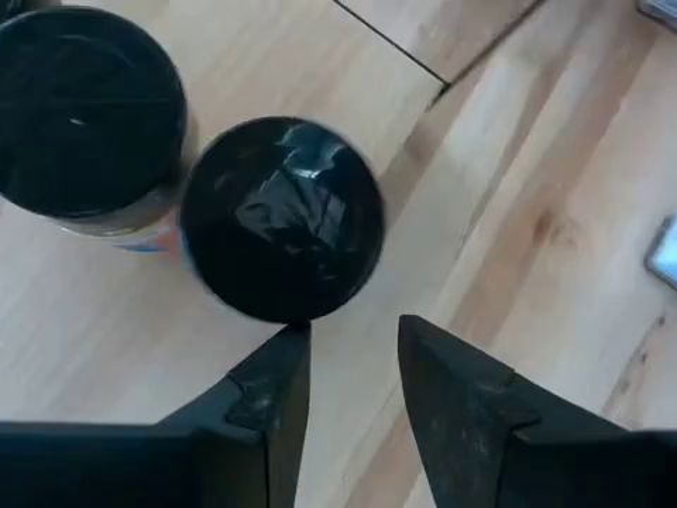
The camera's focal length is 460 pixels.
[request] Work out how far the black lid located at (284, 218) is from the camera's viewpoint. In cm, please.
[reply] 9.5
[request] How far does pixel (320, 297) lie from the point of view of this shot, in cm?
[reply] 9.8
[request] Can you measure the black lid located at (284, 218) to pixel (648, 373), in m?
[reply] 0.296
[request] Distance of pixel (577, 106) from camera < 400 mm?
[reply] yes
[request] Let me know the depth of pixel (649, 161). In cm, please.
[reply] 30.5
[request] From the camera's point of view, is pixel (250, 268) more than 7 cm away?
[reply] yes
